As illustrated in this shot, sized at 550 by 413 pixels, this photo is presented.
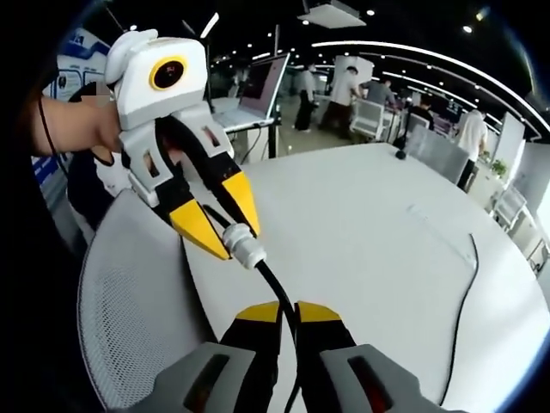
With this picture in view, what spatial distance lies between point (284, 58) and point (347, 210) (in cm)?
49.6

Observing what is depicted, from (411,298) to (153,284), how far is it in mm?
451

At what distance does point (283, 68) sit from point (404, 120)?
2.46m

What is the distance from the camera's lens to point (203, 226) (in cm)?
11.0

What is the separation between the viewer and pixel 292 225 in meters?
0.39

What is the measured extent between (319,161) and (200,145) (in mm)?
573

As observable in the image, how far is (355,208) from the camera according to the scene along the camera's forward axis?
444mm

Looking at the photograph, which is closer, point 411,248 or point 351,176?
point 411,248

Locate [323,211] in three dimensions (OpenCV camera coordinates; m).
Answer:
(0.099, -0.007, 0.430)

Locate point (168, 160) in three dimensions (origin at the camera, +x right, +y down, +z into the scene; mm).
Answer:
(-84, -40, 111)

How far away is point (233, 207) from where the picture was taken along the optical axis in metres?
0.13

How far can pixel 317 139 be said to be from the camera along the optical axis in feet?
9.97

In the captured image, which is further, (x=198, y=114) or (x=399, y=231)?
(x=399, y=231)

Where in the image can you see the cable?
(277, 288)

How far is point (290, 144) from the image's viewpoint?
9.114ft

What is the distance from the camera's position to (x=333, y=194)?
485 mm

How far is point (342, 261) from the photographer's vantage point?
12.64 inches

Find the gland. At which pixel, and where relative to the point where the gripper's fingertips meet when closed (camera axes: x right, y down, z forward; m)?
(242, 243), offset (-0.030, -0.042, -0.010)

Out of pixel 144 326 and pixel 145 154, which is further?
pixel 144 326
